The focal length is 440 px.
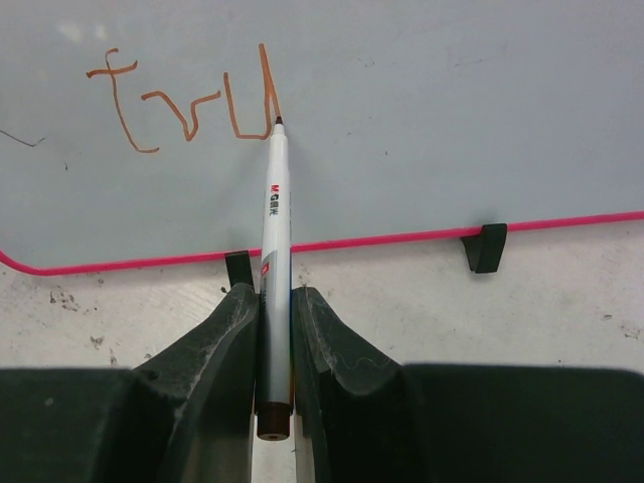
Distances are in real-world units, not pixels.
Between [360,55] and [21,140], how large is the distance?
155 millimetres

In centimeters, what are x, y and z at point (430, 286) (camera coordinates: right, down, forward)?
(6.4, 2.7, 26.8)

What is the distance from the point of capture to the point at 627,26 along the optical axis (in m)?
0.19

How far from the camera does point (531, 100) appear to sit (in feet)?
0.68

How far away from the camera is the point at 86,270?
0.24 meters

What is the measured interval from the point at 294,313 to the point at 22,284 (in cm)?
22.0

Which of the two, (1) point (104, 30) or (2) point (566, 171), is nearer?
(1) point (104, 30)

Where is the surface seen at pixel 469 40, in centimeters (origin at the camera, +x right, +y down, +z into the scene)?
(6.0, -8.3, 18.5)

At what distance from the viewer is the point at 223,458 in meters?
0.06

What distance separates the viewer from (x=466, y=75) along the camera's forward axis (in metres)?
0.19

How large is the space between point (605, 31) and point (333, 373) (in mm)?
196

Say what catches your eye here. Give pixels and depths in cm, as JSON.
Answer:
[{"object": "white marker", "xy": [273, 221], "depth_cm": 15.4}]

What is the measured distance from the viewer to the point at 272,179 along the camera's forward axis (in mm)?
169

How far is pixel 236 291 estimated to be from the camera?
130 millimetres

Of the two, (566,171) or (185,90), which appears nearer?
(185,90)

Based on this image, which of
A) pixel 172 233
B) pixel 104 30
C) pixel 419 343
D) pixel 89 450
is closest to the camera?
pixel 89 450

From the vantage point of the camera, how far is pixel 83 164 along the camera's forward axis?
197mm

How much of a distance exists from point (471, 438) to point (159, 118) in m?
0.19
